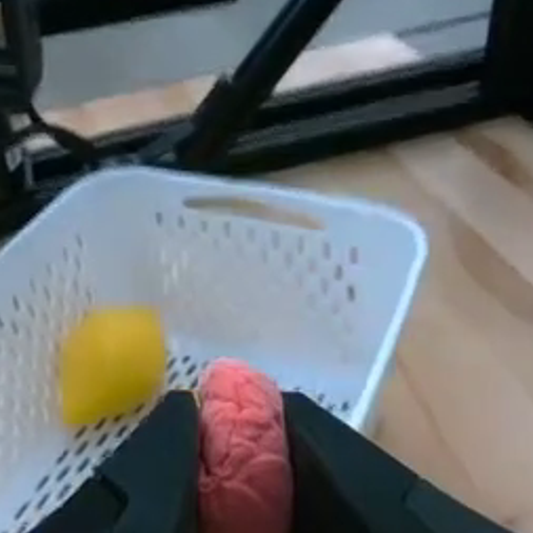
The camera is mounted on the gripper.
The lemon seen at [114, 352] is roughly four centimetres across.
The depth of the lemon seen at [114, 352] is twenty-eight centimetres.
